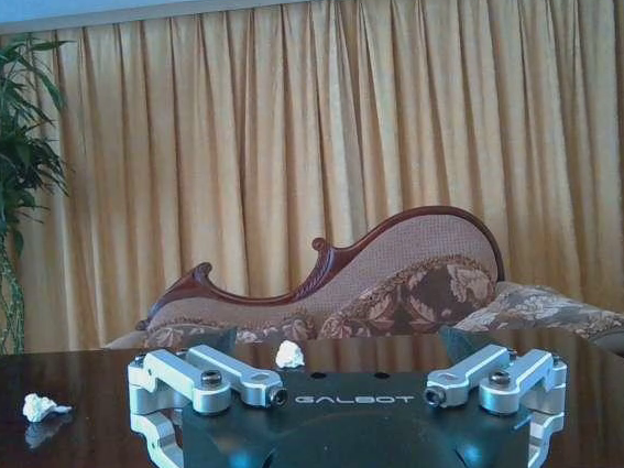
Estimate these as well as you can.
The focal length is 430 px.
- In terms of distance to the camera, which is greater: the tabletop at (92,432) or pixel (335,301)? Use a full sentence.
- Looking at the tabletop at (92,432) and pixel (335,301), the one further back is pixel (335,301).
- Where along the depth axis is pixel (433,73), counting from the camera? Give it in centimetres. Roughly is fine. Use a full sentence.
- The range from the camera to pixel (433,73) is 248 cm.
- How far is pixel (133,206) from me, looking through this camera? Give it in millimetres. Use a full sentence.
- Seen from the camera, pixel (133,206) lies at a depth of 2602 mm.
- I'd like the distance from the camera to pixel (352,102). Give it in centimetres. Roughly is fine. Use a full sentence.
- The camera sees pixel (352,102) at a depth of 250 cm.
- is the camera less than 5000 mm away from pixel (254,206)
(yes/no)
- yes
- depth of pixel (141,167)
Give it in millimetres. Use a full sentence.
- Looking through the camera, pixel (141,167) is about 2594 mm away.
